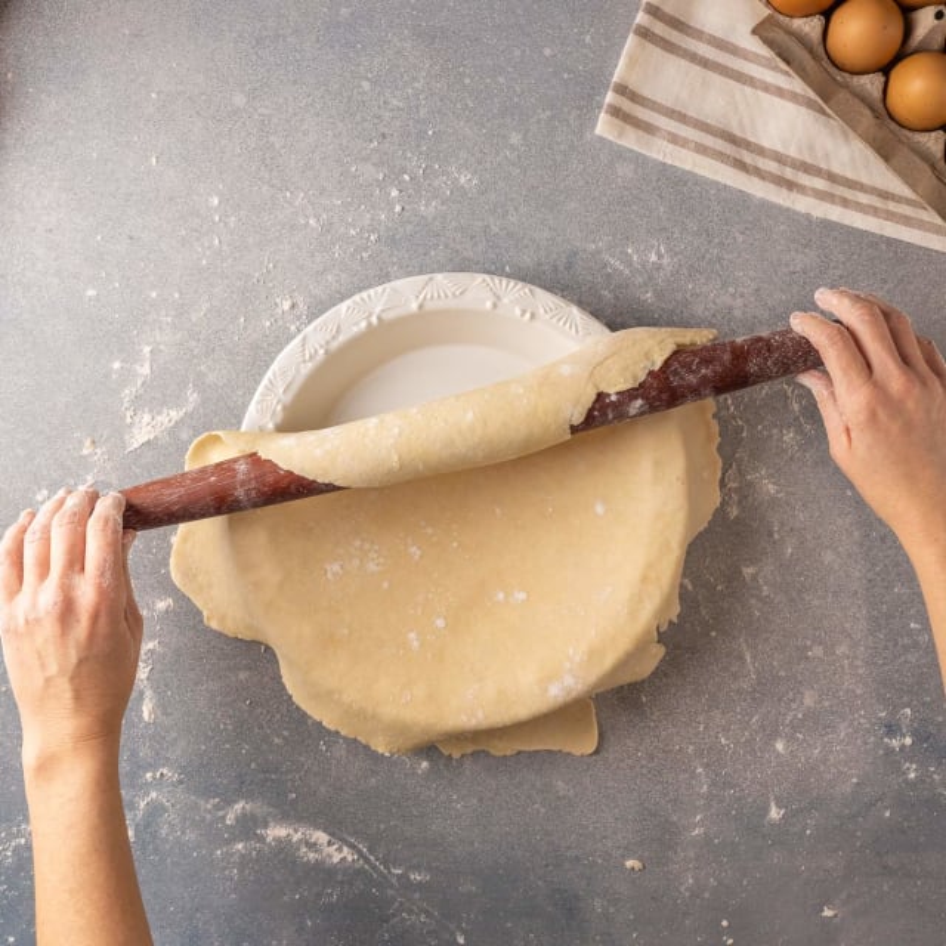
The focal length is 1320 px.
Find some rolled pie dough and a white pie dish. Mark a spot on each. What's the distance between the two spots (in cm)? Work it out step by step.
Rolled pie dough: at (469, 555), depth ≈ 80.6 cm
White pie dish: at (414, 349), depth ≈ 82.5 cm
Offset across the image ≈ 13.1 cm
Depth offset = 82.5 − 80.6 = 1.9 cm
Total distance = √(offset across the image² + depth offset²) = √(13.1² + 1.9²) = 13.2 cm
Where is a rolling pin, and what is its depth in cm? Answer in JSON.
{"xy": [618, 405], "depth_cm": 75.5}
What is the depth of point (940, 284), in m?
0.858
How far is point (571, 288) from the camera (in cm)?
86.2
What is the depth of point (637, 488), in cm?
79.1
